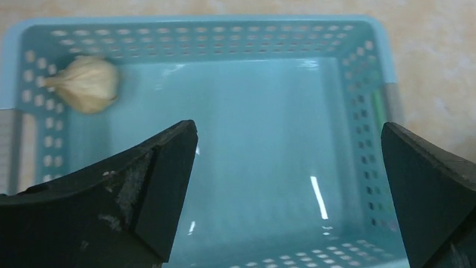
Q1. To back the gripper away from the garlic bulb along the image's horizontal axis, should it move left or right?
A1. Right

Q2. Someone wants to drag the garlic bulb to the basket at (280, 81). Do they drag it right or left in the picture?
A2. Right

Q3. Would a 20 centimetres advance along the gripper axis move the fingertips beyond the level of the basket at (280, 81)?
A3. Yep

